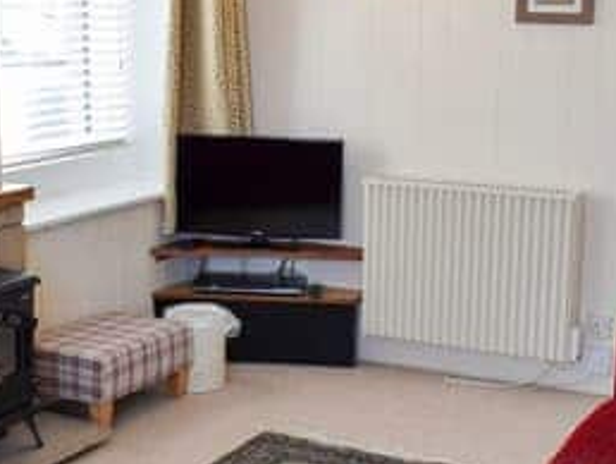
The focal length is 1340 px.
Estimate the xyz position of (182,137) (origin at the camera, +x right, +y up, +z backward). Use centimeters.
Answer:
(-49, 37, -526)

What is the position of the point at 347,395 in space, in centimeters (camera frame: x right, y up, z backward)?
(14, -60, -495)

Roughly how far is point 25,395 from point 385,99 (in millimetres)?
1920

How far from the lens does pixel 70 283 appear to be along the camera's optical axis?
4842mm

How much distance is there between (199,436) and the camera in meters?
4.43

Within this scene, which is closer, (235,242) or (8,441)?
(8,441)

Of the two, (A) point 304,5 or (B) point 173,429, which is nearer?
(B) point 173,429

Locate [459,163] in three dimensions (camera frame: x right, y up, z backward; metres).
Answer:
(0.57, 0.26, -5.15)

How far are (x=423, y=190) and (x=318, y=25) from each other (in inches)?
31.6

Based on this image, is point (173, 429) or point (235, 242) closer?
point (173, 429)

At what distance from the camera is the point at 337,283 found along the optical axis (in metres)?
5.47

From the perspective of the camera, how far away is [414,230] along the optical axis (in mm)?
5120

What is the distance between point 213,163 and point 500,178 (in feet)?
3.61

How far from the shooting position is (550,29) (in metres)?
4.90

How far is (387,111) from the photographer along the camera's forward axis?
5.24 metres

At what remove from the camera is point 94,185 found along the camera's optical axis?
5372 mm

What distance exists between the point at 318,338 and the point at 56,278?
43.3 inches

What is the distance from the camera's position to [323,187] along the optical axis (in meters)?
5.25

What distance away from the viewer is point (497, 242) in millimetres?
4988

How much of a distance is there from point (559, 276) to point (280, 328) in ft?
3.57

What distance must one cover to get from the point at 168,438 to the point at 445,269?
51.4 inches
